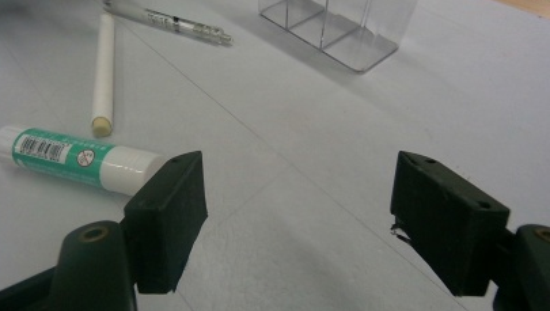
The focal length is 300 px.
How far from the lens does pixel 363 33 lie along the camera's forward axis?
208 mm

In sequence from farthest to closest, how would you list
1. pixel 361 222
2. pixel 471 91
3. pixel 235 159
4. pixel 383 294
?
pixel 471 91 > pixel 235 159 > pixel 361 222 > pixel 383 294

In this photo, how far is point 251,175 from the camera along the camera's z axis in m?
0.180

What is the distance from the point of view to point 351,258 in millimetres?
152

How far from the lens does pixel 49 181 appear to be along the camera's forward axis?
177mm

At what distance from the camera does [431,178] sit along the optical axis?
81mm

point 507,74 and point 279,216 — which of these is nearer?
point 279,216

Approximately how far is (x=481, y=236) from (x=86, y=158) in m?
0.173

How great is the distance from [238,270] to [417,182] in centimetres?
9.9

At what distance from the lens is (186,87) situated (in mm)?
226

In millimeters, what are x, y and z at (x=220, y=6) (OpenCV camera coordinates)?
(-55, -152, 298)

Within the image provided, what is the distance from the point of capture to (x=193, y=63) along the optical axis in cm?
24.3

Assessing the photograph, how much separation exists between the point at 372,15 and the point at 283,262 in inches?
6.57

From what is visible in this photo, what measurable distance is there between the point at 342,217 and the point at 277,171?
0.047 metres

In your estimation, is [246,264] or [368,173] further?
[368,173]

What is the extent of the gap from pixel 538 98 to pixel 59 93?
1.189ft

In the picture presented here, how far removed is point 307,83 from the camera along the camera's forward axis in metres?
0.229

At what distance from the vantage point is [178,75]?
234 millimetres

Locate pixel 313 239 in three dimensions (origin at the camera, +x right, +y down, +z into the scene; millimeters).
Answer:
(20, 45, 157)

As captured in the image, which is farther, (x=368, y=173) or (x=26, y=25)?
(x=26, y=25)

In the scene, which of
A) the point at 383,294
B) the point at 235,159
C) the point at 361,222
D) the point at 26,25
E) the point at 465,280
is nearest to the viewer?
the point at 465,280

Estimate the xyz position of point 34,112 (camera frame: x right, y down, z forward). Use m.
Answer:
(-0.174, -0.032, 0.211)

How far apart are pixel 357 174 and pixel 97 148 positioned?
0.150m
